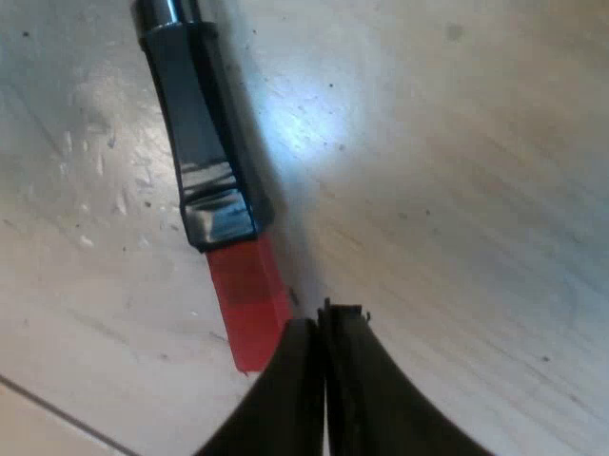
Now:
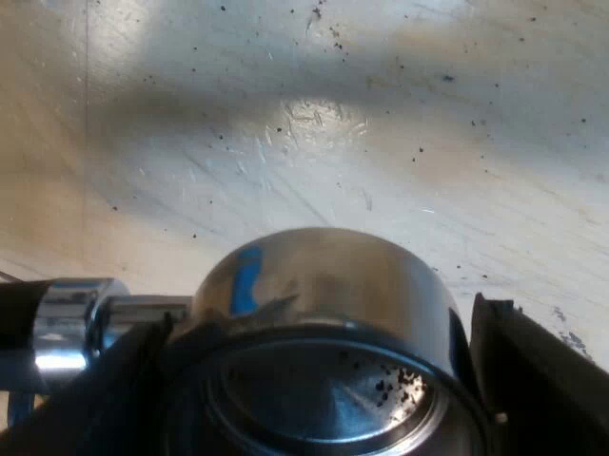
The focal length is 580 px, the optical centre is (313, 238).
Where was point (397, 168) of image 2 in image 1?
[145, 103]
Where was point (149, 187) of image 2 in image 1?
out of view
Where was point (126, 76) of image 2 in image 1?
out of view
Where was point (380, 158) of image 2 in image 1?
[128, 87]
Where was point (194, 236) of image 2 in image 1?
out of view
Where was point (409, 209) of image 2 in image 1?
[153, 153]
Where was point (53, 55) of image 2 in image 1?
out of view
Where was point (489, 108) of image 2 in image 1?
[244, 54]
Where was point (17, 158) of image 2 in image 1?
out of view
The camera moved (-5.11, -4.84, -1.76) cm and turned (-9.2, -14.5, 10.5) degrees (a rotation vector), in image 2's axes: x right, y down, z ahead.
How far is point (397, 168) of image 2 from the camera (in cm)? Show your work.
Match in image 1: (145, 103)
Lens distortion: small
Without the rotation = (145, 103) rotated by (9.2, 14.5, -10.5) degrees = (262, 29)
Parallax in y = 29 - 168 = -139 px
Pixels from centre = 29 - 238 = -209 px
Depth = (focal length * move down - pixels from centre * move ahead) / parallax = (580 * (-4.84) - (-209) * (-1.76)) / (-139) = (-2807.2 - 367.84) / (-139) = -3175.04 / (-139) = 22.8 cm
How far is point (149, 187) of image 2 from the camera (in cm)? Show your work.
Match in image 1: out of view, so can't triangulate
Estimated depth: about 26.6 cm
